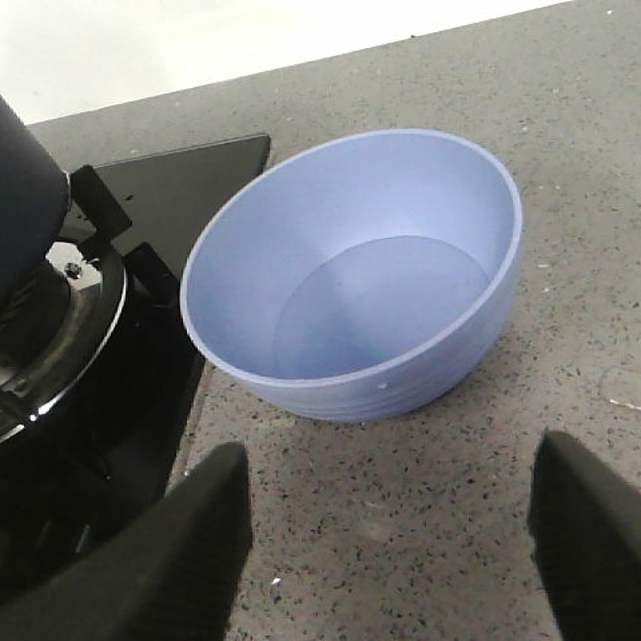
Prompt: Would the hand remain short of the light blue ribbed bowl @ column 350, row 283 following a 90 mm forward move along its axis? True or false?
Response: true

Prompt: Quick one: lateral offset from the jaws to the light blue ribbed bowl @ column 350, row 283? In mm, please. No need to be exact.
Response: left: 21

